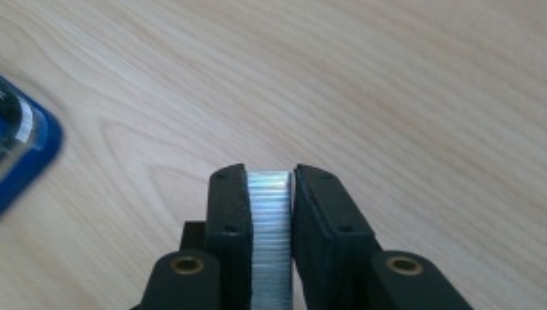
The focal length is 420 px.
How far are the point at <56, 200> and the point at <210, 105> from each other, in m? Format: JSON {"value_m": 0.069}
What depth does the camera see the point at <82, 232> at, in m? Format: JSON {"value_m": 0.141}
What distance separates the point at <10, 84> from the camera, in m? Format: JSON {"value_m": 0.150}
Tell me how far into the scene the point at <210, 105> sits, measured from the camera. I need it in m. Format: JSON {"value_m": 0.164}
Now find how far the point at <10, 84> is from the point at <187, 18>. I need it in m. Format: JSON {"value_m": 0.077}
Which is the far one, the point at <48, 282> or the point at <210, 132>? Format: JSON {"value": "point at <210, 132>"}
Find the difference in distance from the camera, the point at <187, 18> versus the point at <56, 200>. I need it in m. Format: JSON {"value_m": 0.036}
